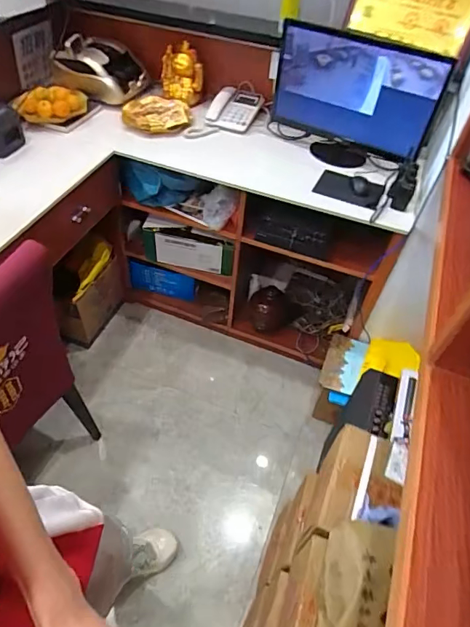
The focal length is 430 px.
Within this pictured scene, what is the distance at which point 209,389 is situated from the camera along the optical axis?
176.7 cm

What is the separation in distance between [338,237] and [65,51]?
1134mm

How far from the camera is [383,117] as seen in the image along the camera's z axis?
134.2 cm

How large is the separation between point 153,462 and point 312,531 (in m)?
0.874

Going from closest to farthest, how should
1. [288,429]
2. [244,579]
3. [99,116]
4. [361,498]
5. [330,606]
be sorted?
[330,606]
[361,498]
[244,579]
[99,116]
[288,429]

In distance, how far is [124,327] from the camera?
1977mm

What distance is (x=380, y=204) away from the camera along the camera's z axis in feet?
4.222

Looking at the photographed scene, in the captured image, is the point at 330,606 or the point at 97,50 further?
the point at 97,50

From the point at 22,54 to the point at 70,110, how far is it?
12.91 inches

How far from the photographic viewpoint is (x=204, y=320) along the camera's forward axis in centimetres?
190.8

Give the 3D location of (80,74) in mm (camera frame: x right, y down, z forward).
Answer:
(-559, -861, 1521)

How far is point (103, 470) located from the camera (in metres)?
1.503

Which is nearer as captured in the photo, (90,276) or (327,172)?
(327,172)

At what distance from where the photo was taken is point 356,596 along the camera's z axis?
65.3 centimetres

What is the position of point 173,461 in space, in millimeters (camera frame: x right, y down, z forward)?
(-223, 530, 1553)

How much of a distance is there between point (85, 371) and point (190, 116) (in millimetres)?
1070

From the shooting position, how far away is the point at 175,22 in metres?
1.452

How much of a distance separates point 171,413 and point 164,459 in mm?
189

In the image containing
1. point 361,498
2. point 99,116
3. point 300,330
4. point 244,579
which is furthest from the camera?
point 300,330

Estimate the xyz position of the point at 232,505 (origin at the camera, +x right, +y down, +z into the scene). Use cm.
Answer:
(-1.1, 64.9, 147.8)

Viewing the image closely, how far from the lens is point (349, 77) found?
1.290m

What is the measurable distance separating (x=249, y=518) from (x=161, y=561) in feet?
1.035

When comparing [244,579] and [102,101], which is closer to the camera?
[244,579]
